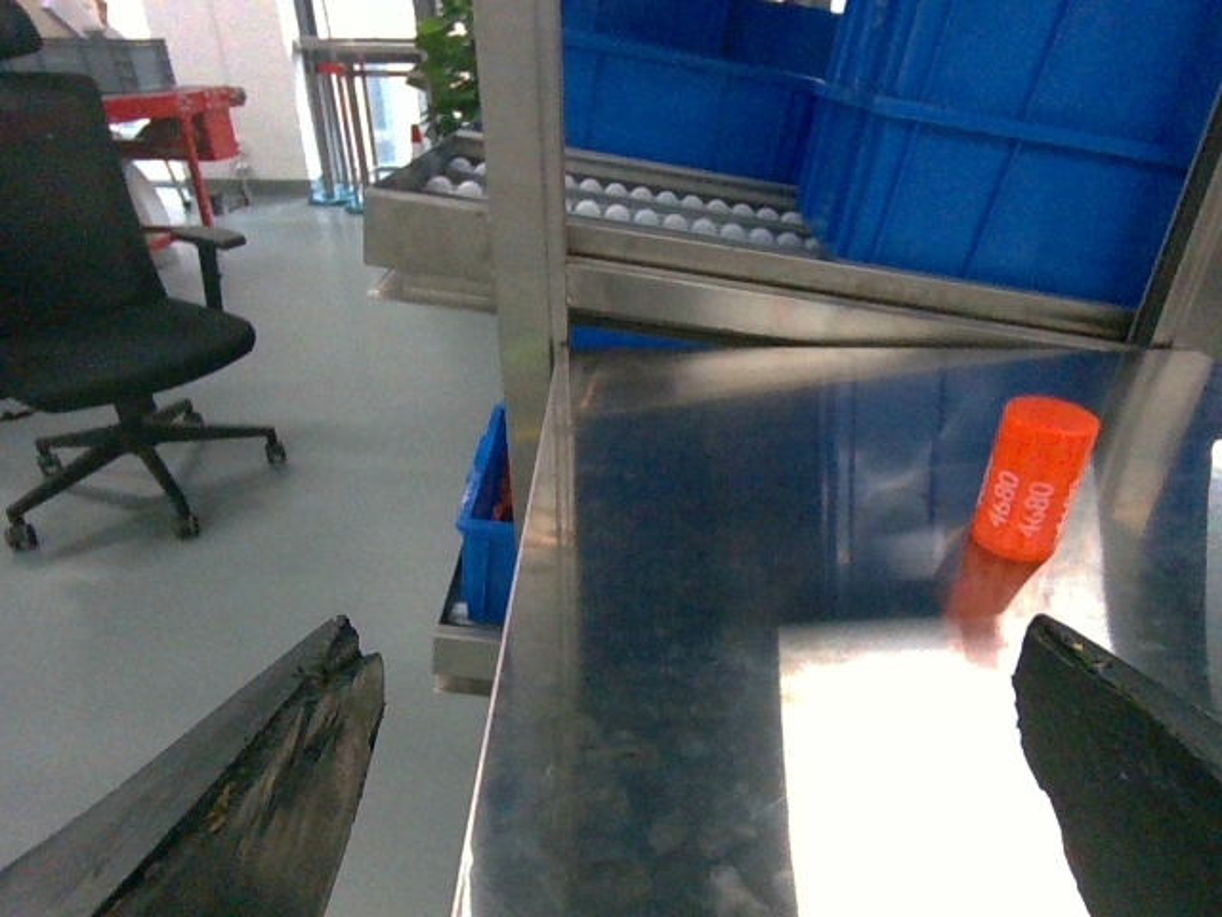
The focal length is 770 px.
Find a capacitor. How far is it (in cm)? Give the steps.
Position in the image: (1032, 480)
Edge pixels: (1004, 557), (1058, 398)
Apparent size = √((1058 - 1004)² + (557 - 398)²) = 168 px
True size ≈ 9.3 cm
Distance = focal length · true size / apparent size = 770 · 9.3 / 168 = 42.6 cm
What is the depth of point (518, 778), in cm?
30.4
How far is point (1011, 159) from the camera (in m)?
0.737
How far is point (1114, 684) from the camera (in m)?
0.082
